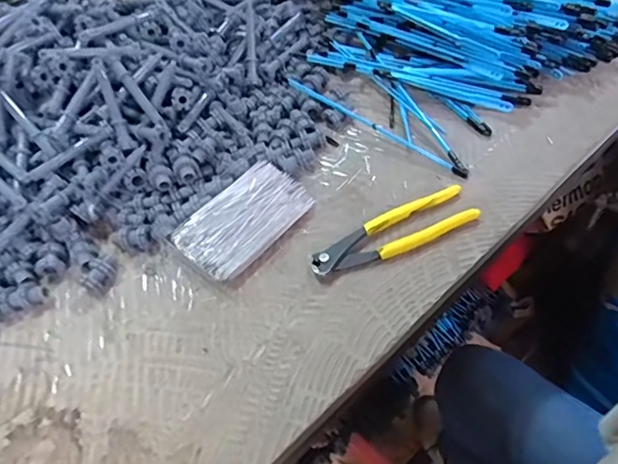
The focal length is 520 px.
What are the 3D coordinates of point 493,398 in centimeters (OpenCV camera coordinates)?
(22.8, 20.4, 60.8)

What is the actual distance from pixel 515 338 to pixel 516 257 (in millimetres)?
313

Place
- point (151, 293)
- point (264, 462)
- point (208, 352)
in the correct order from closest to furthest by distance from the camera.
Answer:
point (264, 462), point (208, 352), point (151, 293)

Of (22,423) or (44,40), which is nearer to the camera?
(22,423)

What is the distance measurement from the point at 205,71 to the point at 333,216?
22.7 cm

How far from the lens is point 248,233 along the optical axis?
1.702 feet

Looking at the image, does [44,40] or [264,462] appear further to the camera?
[44,40]

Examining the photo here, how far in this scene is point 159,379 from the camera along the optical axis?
0.464 meters

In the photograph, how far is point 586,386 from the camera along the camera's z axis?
961mm

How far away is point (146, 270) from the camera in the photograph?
53.8cm

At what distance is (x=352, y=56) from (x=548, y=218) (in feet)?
1.301

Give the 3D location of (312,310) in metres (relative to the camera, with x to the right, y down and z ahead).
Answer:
(0.006, 0.070, 0.470)

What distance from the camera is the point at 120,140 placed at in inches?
22.44

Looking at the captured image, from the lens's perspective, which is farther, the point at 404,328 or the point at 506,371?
the point at 506,371

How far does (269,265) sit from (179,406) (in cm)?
14.3

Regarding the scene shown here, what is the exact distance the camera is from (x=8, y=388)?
0.494 meters

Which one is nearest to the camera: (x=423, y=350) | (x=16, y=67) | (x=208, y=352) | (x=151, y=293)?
(x=208, y=352)

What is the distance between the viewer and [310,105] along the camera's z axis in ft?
2.005

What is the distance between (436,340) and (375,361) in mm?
552

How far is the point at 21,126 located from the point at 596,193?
30.09 inches

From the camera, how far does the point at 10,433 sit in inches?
18.41

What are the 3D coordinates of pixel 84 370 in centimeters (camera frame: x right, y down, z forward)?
(-18.9, 12.0, 48.9)

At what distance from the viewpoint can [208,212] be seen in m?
0.544
